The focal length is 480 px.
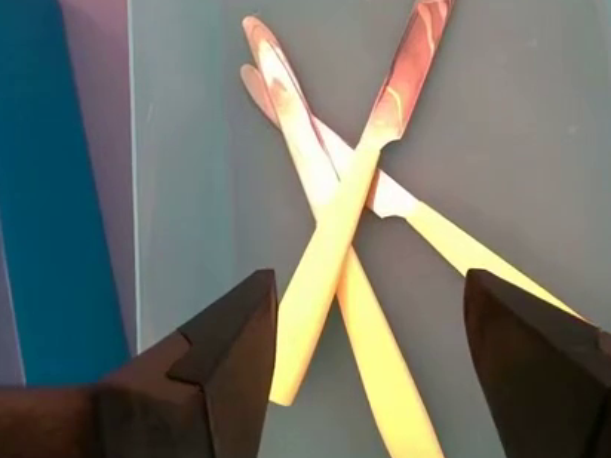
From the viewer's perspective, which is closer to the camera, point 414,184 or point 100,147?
point 414,184

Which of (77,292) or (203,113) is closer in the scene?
(77,292)

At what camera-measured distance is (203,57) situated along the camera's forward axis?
245 mm

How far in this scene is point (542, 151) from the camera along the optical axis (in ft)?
0.644

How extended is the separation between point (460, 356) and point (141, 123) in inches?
7.44

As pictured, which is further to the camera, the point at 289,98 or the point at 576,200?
the point at 289,98

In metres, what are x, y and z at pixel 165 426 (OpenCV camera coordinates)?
(-0.014, 0.019, 0.048)

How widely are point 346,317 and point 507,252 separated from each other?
0.071 metres

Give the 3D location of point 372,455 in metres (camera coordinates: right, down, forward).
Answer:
(0.028, 0.093, 0.199)

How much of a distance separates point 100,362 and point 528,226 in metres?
0.190

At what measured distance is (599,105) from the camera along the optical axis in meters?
0.192

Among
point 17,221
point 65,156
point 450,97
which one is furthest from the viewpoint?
point 65,156

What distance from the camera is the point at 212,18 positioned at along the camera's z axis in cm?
24.7

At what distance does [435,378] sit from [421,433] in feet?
0.077

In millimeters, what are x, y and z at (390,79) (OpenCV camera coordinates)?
(38, -67, 212)

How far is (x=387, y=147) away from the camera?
0.215 m

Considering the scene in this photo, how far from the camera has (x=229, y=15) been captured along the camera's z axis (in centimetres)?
24.5

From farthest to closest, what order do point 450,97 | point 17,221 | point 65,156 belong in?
1. point 65,156
2. point 450,97
3. point 17,221

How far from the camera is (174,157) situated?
243 mm

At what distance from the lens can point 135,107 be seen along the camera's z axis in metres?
0.250

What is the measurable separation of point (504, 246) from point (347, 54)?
0.113 metres

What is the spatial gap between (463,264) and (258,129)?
11.3cm

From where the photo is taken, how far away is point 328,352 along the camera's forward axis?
8.25 inches
